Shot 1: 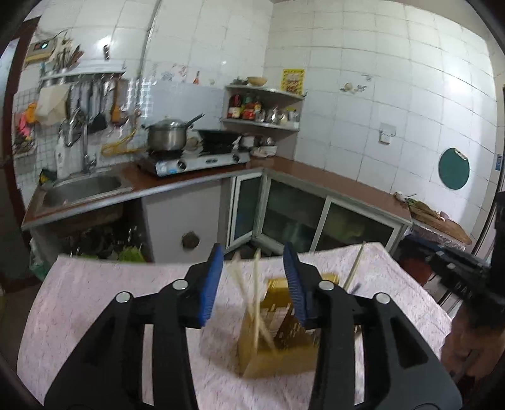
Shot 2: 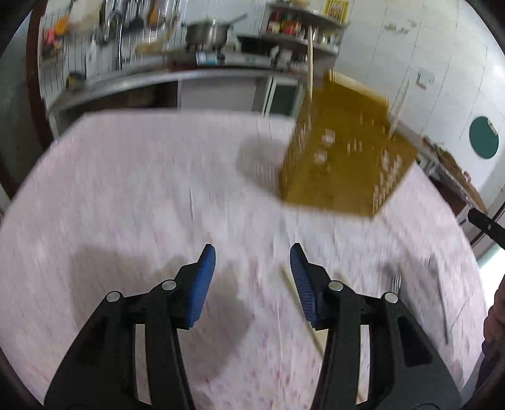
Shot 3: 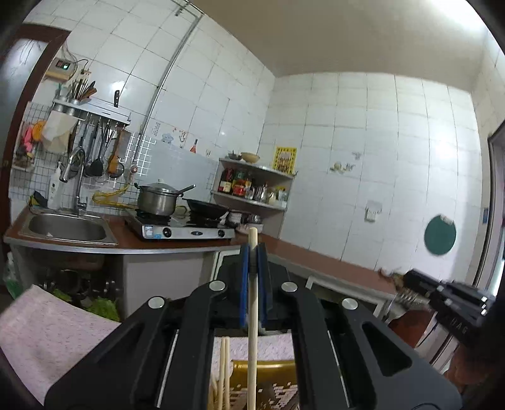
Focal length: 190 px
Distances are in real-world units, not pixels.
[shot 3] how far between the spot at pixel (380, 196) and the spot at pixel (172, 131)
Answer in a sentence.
The direct distance between the spot at pixel (380, 196) and the spot at pixel (172, 131) works out to 1.800 m.
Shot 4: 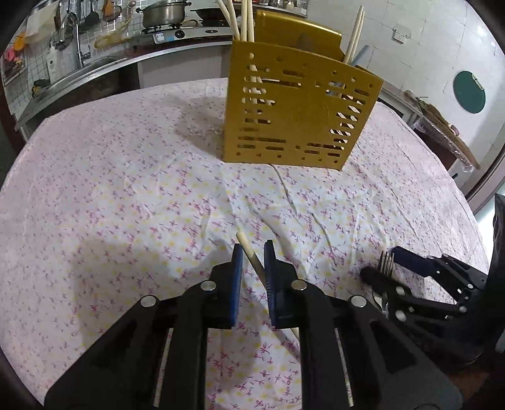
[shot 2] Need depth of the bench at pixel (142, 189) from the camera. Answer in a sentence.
The camera sees the bench at pixel (142, 189) at a depth of 0.215 m.
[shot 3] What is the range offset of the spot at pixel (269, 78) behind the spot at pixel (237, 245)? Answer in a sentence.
Measured from the camera, the spot at pixel (269, 78) sits behind the spot at pixel (237, 245) by 0.802 m.
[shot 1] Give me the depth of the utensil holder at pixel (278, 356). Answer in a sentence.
The depth of the utensil holder at pixel (278, 356) is 0.164 m.
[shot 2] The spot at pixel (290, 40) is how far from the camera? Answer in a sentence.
The camera is separated from the spot at pixel (290, 40) by 1.349 m.
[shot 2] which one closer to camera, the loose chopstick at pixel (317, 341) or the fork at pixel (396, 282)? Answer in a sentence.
Of the loose chopstick at pixel (317, 341) and the fork at pixel (396, 282), the shallower in depth is the loose chopstick.
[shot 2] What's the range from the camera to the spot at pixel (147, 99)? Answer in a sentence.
The distance between the lens and the spot at pixel (147, 99) is 0.740 m.
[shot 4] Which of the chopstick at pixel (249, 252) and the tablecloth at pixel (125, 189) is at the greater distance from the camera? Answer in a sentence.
Of the pair the chopstick at pixel (249, 252) and the tablecloth at pixel (125, 189), the one farther out is the tablecloth.
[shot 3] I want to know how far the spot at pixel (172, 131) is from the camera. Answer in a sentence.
Along the camera's viewing axis, the spot at pixel (172, 131) is 1.378 m out.
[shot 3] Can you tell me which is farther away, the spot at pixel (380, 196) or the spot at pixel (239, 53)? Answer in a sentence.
From the camera's viewpoint, the farther of the spot at pixel (380, 196) and the spot at pixel (239, 53) is the spot at pixel (239, 53).
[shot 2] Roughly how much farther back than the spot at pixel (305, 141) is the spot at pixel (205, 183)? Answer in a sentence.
The camera's distance to the spot at pixel (205, 183) is greater than its distance to the spot at pixel (305, 141) by 0.051 m.
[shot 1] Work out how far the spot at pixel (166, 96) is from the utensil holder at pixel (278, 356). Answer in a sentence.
A straight line from the spot at pixel (166, 96) to the utensil holder at pixel (278, 356) would be 1.550 m long.
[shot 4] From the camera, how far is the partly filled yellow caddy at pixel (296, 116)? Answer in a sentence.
In camera coordinates, the partly filled yellow caddy at pixel (296, 116) has a depth of 0.173 m.
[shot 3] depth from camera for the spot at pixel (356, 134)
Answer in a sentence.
Looking through the camera, the spot at pixel (356, 134) is about 1.592 m away.
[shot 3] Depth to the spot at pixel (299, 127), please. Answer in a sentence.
The z-distance from the camera to the spot at pixel (299, 127) is 1.967 m.
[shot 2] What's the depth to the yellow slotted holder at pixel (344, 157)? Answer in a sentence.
The depth at the yellow slotted holder at pixel (344, 157) is 0.190 m.
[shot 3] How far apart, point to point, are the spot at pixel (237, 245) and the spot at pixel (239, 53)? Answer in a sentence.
A straight line from the spot at pixel (237, 245) to the spot at pixel (239, 53) would be 1.946 m long.
